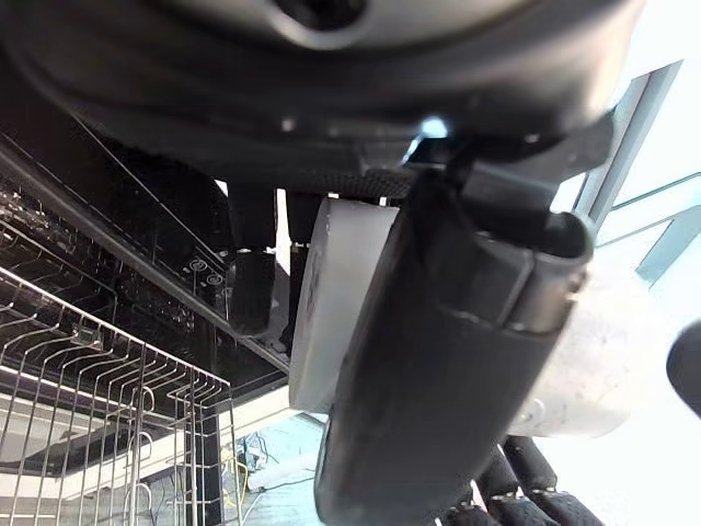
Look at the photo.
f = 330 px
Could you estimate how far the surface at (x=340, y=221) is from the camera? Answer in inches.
3.8

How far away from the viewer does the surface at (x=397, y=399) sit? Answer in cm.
6.2

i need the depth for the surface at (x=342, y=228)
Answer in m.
0.095

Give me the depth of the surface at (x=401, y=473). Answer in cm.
6.8

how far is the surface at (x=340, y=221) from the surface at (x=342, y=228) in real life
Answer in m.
0.002

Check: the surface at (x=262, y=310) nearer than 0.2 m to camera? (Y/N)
Y

